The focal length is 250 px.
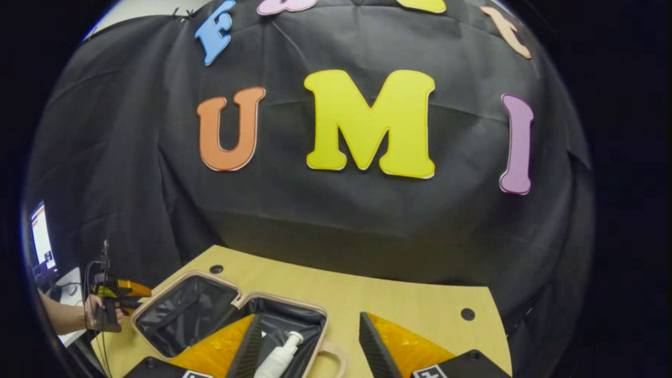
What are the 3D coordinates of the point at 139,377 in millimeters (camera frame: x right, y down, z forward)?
(-68, 71, 38)

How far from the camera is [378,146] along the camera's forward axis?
67.5 cm

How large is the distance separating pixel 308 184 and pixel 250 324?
25.23 inches

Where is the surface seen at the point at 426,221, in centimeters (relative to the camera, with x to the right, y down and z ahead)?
(26.5, 9.5, 68.1)

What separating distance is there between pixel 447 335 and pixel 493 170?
51.2cm

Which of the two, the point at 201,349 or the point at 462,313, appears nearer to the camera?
the point at 201,349

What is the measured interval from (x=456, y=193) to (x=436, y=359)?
2.100 feet

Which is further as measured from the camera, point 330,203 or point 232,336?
point 330,203

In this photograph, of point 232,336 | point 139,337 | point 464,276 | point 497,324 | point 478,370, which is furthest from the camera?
point 464,276

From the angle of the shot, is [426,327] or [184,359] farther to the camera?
[426,327]

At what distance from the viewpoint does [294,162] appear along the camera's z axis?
0.741 m

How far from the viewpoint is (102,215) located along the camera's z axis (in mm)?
583

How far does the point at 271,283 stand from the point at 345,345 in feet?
1.077

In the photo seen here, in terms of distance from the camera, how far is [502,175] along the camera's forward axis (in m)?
0.592

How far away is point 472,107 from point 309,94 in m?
0.463

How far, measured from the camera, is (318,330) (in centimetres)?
47.3

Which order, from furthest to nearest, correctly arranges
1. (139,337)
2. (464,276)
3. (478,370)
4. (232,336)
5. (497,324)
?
(464,276) > (497,324) > (139,337) > (232,336) > (478,370)

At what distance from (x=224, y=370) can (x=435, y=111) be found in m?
0.722

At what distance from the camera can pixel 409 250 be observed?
71.6 centimetres

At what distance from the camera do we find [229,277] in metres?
0.697

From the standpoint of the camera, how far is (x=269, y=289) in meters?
0.654

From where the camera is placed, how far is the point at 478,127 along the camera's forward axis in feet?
1.935

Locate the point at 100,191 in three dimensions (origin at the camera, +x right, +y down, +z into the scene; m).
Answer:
(-0.809, -0.053, 0.572)
